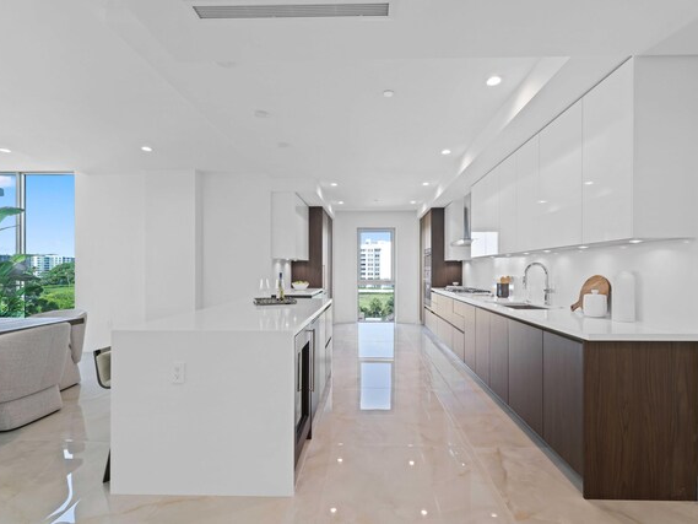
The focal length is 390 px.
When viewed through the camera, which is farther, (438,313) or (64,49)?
(438,313)

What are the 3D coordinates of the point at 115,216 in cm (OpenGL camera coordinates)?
(-348, 68, -595)

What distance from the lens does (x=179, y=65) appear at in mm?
2651

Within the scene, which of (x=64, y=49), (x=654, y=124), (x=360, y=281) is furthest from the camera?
(x=360, y=281)

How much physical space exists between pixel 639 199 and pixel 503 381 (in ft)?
5.90

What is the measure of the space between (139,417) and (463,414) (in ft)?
7.95

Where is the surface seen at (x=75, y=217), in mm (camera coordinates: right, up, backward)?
(-4079, 659, -5946)

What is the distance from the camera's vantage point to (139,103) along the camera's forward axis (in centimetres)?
350

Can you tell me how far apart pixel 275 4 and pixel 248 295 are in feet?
15.2

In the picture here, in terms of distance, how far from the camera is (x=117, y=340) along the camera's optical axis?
219cm

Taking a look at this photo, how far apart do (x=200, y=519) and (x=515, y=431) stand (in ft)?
7.30

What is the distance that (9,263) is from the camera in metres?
5.68

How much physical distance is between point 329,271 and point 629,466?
6800 millimetres

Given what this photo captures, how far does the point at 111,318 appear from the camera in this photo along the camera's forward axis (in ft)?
19.5

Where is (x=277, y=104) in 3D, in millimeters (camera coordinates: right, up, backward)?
(-598, 1322, -3331)

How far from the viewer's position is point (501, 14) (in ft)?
5.60

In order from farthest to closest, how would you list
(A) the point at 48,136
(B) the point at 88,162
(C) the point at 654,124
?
(B) the point at 88,162 > (A) the point at 48,136 > (C) the point at 654,124

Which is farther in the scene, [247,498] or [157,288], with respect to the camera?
[157,288]

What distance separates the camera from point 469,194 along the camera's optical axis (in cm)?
614

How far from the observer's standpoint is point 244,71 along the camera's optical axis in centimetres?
275

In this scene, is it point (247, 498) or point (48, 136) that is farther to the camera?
point (48, 136)

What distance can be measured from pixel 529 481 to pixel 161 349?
7.25 ft

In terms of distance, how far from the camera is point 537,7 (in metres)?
1.66
